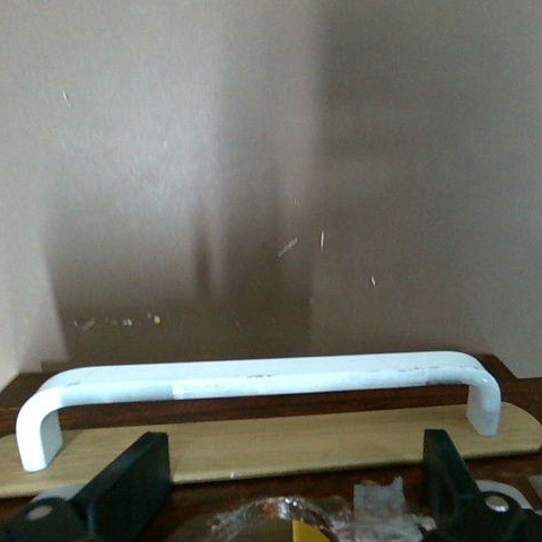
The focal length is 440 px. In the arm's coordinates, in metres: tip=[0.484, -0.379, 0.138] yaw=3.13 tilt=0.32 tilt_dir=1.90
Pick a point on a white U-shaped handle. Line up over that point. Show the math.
White U-shaped handle: pixel (258, 382)
Going straight down, the gripper lands at: (283, 287)
Gap right in the picture ≈ -0.012 m
Gap up in the picture ≈ 0.019 m (measured parallel to the ground, though from here the point appears below the landing spot)
Picture right, in the arm's axes = (cos(yaw), sin(yaw)) = (cos(3.13), sin(3.13)) = (-1.000, 0.012)
Picture up, in the arm's axes = (-sin(yaw), cos(yaw)) = (-0.012, -1.000)
Move = gap right × picture right + gap up × picture up = -0.012 × (-1.000, 0.012) + 0.019 × (-0.012, -1.000) = (0.012, -0.019) m
New position = tip + move = (0.484, -0.379) + (0.012, -0.019) = (0.496, -0.398) m
Length of the move = √(0.012² + (-0.019)²) = 0.022 m
Lined up already (within 0.02 m)? 0.022 ≥ 0.02, so no
